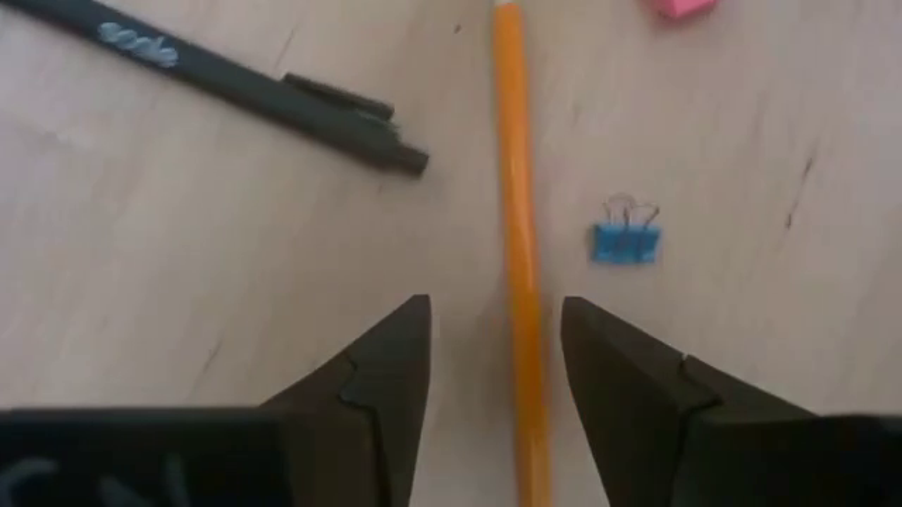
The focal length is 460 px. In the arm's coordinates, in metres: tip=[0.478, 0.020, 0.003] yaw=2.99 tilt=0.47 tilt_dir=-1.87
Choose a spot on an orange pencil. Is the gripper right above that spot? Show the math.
Orange pencil: at (517, 211)
Where the gripper would land: (491, 327)
Gap right in the picture ≈ 0.005 m
Gap up in the picture ≈ 0.028 m
Picture right, in the arm's axes = (cos(yaw), sin(yaw)) = (cos(2.99), sin(2.99)) = (-0.989, 0.151)
Picture up, in the arm's axes = (-sin(yaw), cos(yaw)) = (-0.151, -0.989)
Move = gap right × picture right + gap up × picture up = 0.005 × (-0.989, 0.151) + 0.028 × (-0.151, -0.989) = (-0.009, -0.027) m
New position = tip + move = (0.478, 0.020) + (-0.009, -0.027) = (0.469, -0.007) m
Distance to move = √((-0.009)² + (-0.027)²) = 0.028 m
Lined up (within 0.02 m)? 0.028 ≥ 0.02, so no
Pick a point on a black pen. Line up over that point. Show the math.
Black pen: at (241, 82)
Where the gripper would land: (491, 327)
Gap right in the picture ≈ -0.059 m
Gap up in the picture ≈ 0.057 m
Picture right, in the arm's axes = (cos(yaw), sin(yaw)) = (cos(2.99), sin(2.99)) = (-0.989, 0.151)
Picture up, in the arm's axes = (-sin(yaw), cos(yaw)) = (-0.151, -0.989)
Move = gap right × picture right + gap up × picture up = -0.059 × (-0.989, 0.151) + 0.057 × (-0.151, -0.989) = (0.050, -0.065) m
New position = tip + move = (0.478, 0.020) + (0.050, -0.065) = (0.528, -0.045) m
Distance to move = √(0.050² + (-0.065)²) = 0.082 m
Lined up already (within 0.02 m)? 0.082 ≥ 0.02, so no
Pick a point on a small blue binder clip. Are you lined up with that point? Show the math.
Small blue binder clip: at (623, 240)
Where the gripper would land: (491, 327)
Gap right in the picture ≈ 0.031 m
Gap up in the picture ≈ 0.021 m
Picture right, in the arm's axes = (cos(yaw), sin(yaw)) = (cos(2.99), sin(2.99)) = (-0.989, 0.151)
Picture up, in the arm's axes = (-sin(yaw), cos(yaw)) = (-0.151, -0.989)
Move = gap right × picture right + gap up × picture up = 0.031 × (-0.989, 0.151) + 0.021 × (-0.151, -0.989) = (-0.034, -0.016) m
New position = tip + move = (0.478, 0.020) + (-0.034, -0.016) = (0.444, 0.004) m
Distance to move = √((-0.034)² + (-0.016)²) = 0.038 m
Lined up (within 0.02 m)? 0.038 ≥ 0.02, so no
